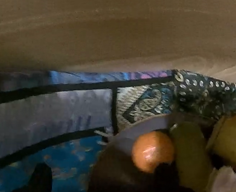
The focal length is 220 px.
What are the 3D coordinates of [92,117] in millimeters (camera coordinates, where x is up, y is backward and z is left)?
(-21, -216, 25)

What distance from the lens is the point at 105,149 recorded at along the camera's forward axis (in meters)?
0.192

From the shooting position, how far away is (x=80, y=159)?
205mm

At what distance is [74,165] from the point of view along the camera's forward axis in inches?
7.92

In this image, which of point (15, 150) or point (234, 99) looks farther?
point (234, 99)

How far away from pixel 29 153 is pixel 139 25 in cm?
15.0

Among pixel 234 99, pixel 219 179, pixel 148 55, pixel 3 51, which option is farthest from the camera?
pixel 234 99

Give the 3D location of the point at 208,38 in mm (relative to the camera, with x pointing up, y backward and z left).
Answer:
(67, -236, -104)

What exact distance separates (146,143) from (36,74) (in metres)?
0.107

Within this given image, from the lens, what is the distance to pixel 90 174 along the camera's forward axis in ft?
0.562

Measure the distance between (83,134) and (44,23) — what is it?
0.110m

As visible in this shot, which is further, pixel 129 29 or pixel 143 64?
pixel 143 64

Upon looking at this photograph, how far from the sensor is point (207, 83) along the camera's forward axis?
25.7cm

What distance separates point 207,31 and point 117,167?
6.82 inches

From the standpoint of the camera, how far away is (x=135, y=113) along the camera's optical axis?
0.237 metres

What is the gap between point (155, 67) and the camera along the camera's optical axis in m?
0.240

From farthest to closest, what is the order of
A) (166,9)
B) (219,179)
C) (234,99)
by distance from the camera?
(234,99)
(166,9)
(219,179)

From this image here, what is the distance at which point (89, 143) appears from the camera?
0.211m

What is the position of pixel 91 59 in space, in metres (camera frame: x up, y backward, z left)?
(0.035, -0.213, 0.025)

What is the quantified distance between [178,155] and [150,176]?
1.30 inches

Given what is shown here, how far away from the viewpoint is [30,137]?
16.7cm

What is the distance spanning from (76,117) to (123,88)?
2.15 inches

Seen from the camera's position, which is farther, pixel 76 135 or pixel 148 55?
pixel 148 55
